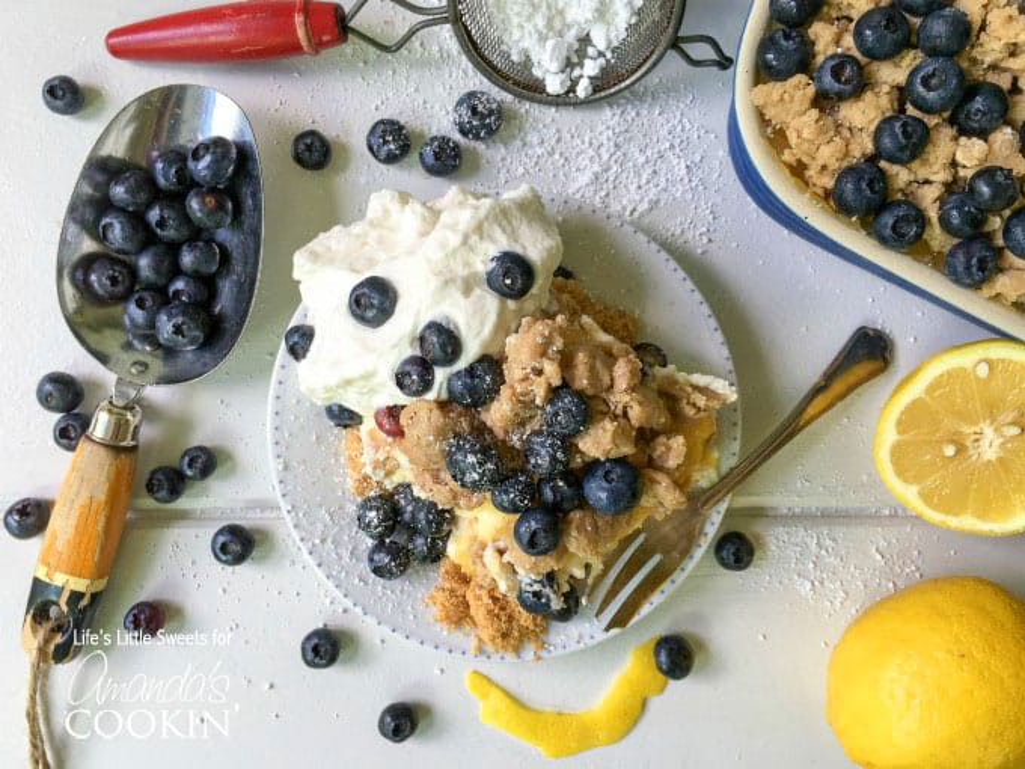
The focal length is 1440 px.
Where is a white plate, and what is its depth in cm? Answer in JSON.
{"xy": [323, 466], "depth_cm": 49.3}
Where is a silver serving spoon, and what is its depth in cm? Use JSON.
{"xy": [134, 367], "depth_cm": 49.5}
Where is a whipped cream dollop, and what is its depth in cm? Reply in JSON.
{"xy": [422, 288], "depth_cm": 44.5}
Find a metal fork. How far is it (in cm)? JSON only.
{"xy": [692, 516], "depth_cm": 48.8}
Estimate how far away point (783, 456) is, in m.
0.513
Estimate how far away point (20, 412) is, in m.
0.518
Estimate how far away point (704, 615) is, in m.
0.515
